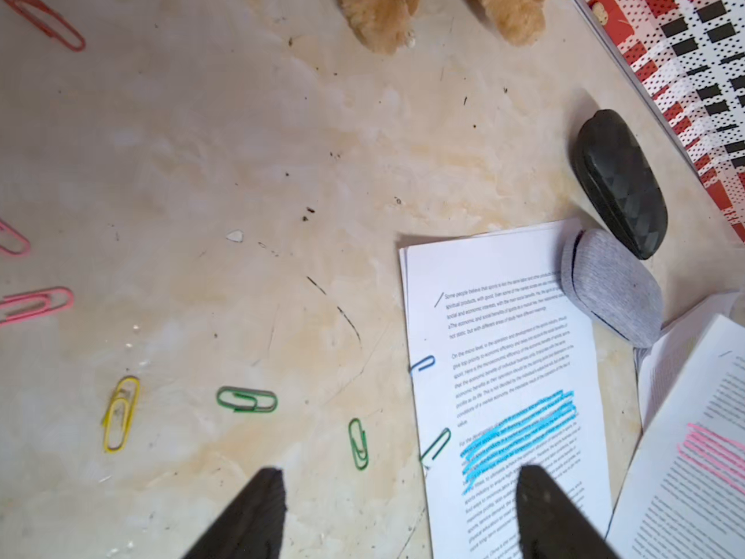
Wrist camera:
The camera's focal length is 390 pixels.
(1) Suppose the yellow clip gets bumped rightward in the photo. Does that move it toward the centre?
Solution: yes
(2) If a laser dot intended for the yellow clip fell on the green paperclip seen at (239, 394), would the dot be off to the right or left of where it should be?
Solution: right
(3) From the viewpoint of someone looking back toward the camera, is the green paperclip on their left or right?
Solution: right
